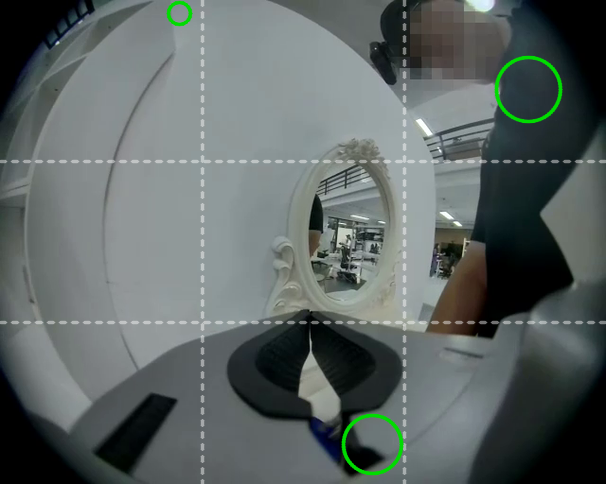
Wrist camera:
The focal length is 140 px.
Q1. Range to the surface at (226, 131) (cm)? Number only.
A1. 32.4

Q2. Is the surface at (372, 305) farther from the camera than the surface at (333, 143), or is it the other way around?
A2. surface at (372, 305)

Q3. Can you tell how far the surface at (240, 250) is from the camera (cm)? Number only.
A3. 38.3

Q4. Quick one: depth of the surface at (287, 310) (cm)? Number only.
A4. 42.0

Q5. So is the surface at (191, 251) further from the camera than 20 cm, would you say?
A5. yes

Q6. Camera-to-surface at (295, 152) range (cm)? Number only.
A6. 41.1

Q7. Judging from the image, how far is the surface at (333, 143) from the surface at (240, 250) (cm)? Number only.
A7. 48.5

